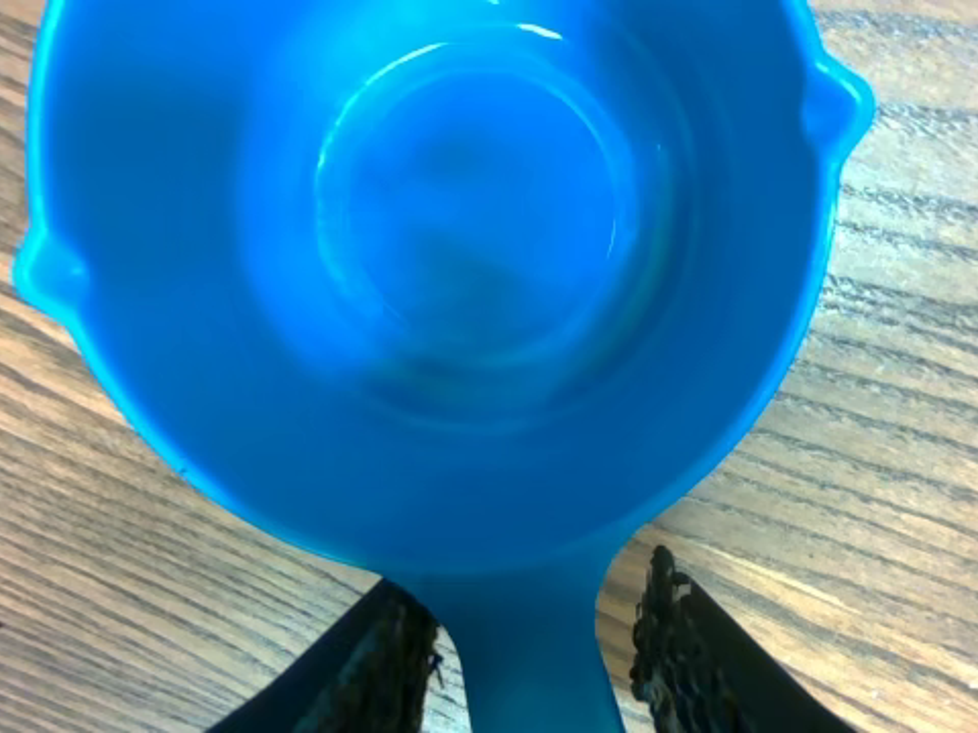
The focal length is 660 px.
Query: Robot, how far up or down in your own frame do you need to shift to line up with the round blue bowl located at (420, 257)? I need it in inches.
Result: up 1.5 in
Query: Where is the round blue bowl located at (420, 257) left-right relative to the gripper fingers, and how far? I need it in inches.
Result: left 0.8 in
